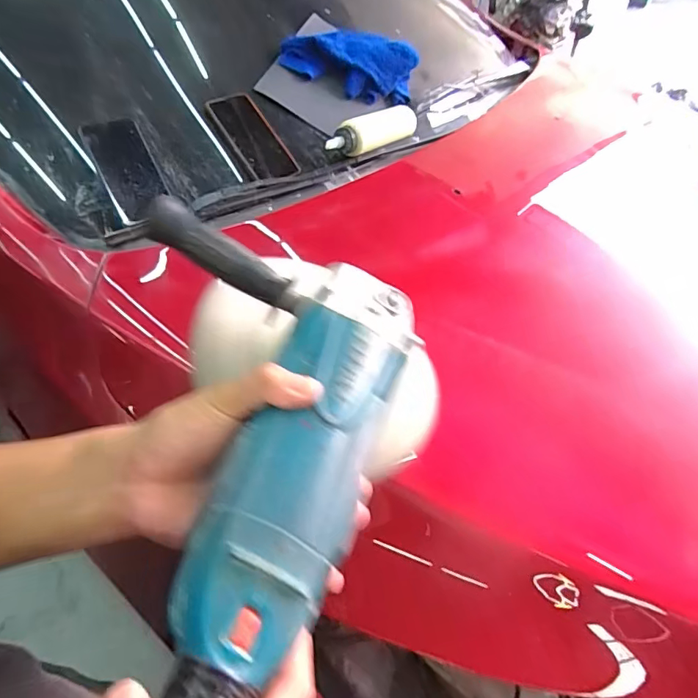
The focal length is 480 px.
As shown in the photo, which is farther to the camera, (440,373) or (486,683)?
(486,683)

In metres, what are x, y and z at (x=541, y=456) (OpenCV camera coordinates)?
(0.197, 0.109, 0.521)

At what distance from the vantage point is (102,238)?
0.601 m

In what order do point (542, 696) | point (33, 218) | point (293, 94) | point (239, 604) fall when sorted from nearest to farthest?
point (239, 604)
point (33, 218)
point (542, 696)
point (293, 94)

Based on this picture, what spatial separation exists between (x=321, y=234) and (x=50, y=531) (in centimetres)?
45.1

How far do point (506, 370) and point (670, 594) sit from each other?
0.242 m

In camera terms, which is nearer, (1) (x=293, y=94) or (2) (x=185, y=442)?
(2) (x=185, y=442)

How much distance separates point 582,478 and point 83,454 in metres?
0.457

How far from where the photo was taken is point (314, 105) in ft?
2.736

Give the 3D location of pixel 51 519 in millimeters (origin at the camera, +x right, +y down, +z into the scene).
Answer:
(-174, 98, 280)

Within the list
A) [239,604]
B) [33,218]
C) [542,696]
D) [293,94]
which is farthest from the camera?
[293,94]

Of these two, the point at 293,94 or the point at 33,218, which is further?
the point at 293,94

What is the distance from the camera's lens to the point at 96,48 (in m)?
0.699

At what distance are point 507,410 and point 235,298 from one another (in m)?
0.310

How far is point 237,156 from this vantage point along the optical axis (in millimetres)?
698

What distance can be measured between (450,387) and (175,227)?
1.113ft

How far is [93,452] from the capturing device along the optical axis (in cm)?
28.8

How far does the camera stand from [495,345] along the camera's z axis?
1.842 feet

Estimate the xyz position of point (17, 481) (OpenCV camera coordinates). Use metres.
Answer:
(-0.196, 0.078, 0.281)

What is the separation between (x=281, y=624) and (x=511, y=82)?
50.50 inches

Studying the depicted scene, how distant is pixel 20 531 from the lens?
28.1 centimetres

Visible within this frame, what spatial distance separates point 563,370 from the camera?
1.795 ft

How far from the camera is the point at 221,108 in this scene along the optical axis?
2.405 feet
